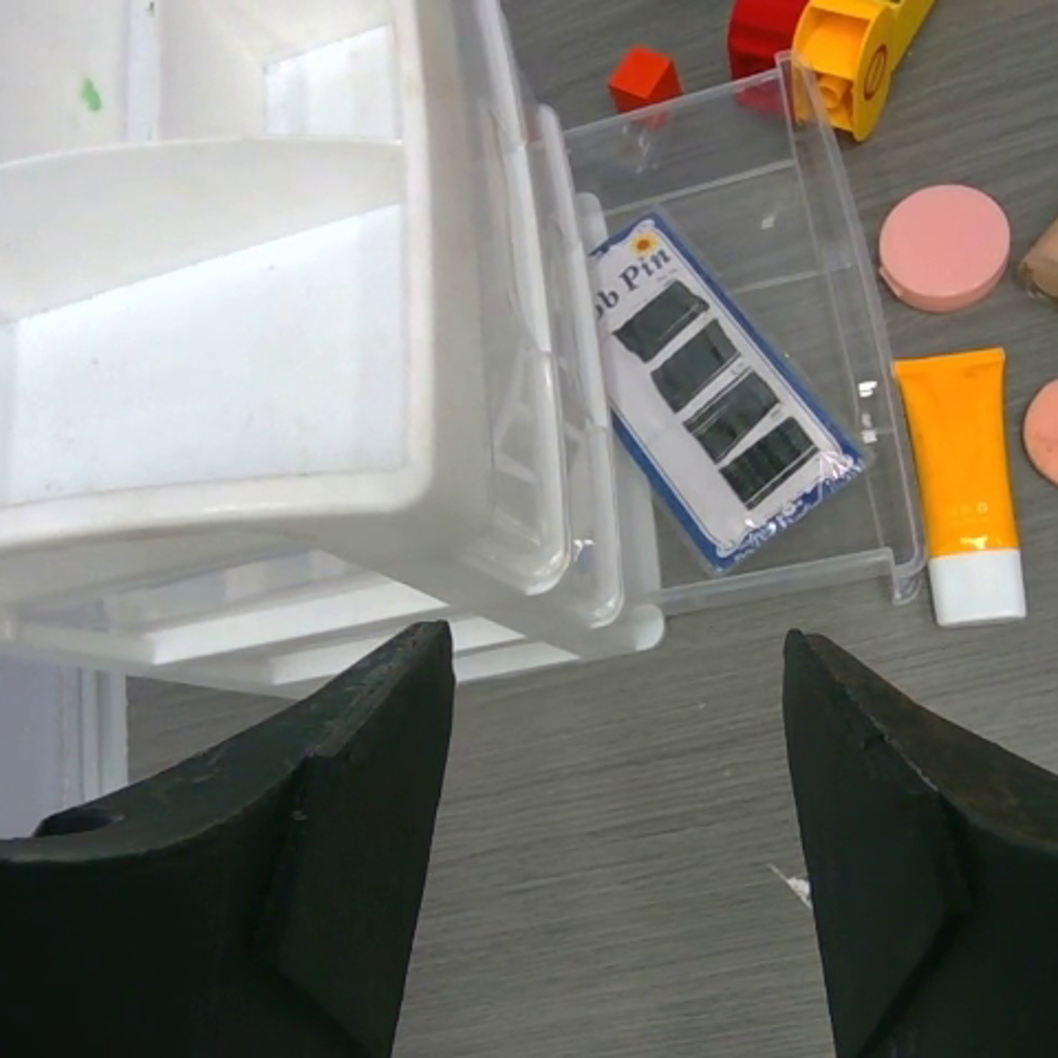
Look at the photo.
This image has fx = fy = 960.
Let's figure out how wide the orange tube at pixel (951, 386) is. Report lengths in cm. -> Roughly 3.5 cm.
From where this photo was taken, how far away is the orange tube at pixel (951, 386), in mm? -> Roughly 402 mm.
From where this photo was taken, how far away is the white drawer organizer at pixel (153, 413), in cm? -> Depth: 26.1 cm.
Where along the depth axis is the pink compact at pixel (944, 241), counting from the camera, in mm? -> About 415 mm from the camera.
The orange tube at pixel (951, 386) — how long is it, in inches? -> 4.6 in end to end.
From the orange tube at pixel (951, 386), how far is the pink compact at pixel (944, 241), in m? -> Around 0.067 m, point to point.
